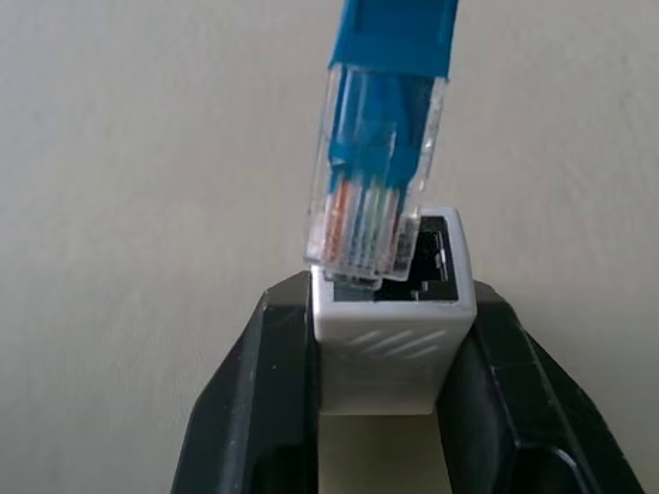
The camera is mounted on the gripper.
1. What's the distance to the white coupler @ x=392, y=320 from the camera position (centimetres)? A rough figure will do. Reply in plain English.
Measured from the camera, the white coupler @ x=392, y=320 is 7 centimetres away.
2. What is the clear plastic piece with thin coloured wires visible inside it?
a network cable plug
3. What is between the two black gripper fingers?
a white coupler with a socket
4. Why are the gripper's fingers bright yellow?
The gripper's fingers are black, not yellow.
